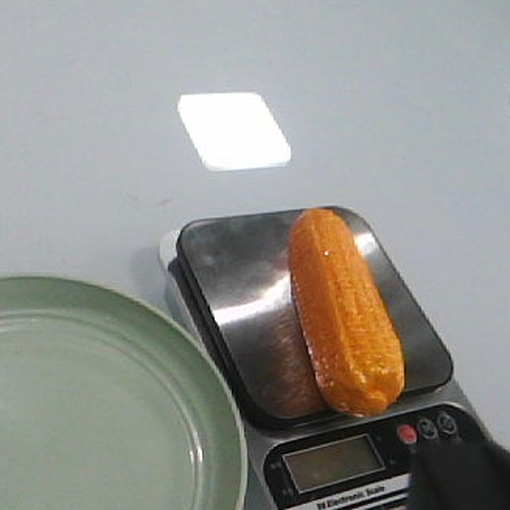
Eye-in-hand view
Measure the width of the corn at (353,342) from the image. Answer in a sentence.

In reality, the corn at (353,342) is 44 millimeters wide.

